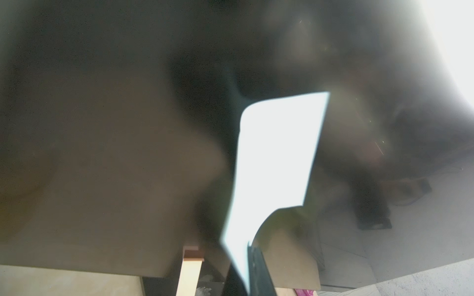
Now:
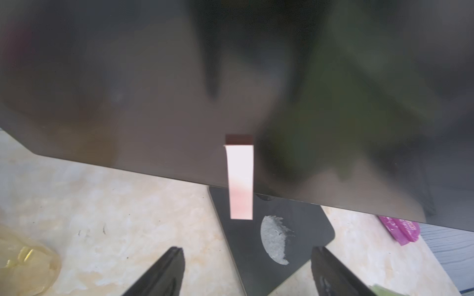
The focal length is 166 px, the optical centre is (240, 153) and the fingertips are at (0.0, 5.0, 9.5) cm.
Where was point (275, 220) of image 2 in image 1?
[204, 291]
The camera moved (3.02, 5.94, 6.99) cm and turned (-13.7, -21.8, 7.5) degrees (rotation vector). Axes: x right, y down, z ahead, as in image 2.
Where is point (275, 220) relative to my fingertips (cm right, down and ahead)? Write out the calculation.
Same point in image 1: (204, 291)
Lens distortion: small, but non-square pixels can throw off triangulation
Depth ~ 33.5 cm
Right of the camera ~ 7.0 cm
Down from the camera ~ 12.6 cm
From the fingertips = (right, down, depth) - fingertips = (7.0, 12.6, 33.5) - (0.0, 5.0, 9.5) = (7.0, 7.6, 24.0) cm
Would closing now pinch that exact spot? no
